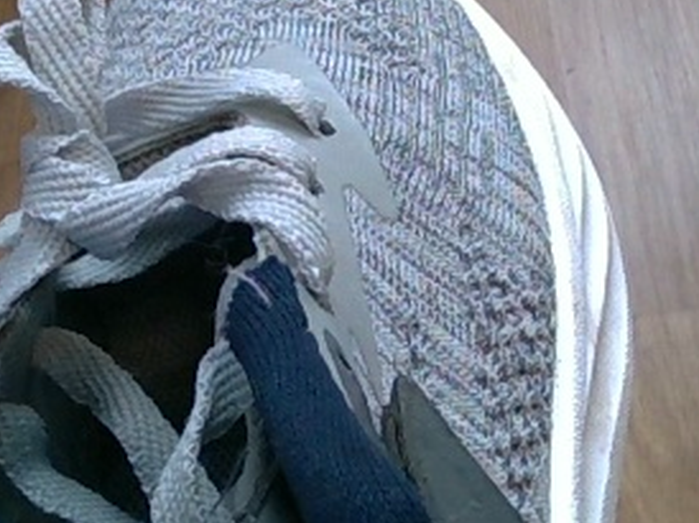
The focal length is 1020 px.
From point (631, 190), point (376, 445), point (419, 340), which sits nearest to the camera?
point (376, 445)

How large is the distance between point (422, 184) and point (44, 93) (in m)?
0.05

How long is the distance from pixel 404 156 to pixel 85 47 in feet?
0.15

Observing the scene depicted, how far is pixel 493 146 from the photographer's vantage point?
138 millimetres

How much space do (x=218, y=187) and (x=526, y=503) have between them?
60 millimetres

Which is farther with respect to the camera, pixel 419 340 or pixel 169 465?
pixel 419 340

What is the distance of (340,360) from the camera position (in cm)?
8.3

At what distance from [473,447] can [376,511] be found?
46mm

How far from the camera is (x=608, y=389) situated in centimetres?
13.6

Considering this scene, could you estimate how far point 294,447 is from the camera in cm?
7.7

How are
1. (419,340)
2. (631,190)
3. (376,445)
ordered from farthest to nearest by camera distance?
(631,190) → (419,340) → (376,445)

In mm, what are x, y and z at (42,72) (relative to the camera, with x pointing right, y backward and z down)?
(-40, -128, -24)

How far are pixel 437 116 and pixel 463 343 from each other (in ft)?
0.11

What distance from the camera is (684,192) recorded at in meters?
0.60

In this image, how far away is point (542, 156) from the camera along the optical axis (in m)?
0.14

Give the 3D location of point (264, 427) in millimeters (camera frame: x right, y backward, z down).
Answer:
(-7, -81, 13)

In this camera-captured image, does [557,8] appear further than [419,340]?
Yes

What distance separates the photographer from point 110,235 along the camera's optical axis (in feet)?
0.34

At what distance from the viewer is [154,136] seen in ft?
0.40

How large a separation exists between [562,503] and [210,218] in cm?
5.0

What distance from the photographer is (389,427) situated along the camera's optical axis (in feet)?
0.29

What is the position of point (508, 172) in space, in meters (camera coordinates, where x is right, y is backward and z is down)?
(0.021, -0.136, -0.012)

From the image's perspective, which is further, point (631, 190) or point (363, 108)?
point (631, 190)
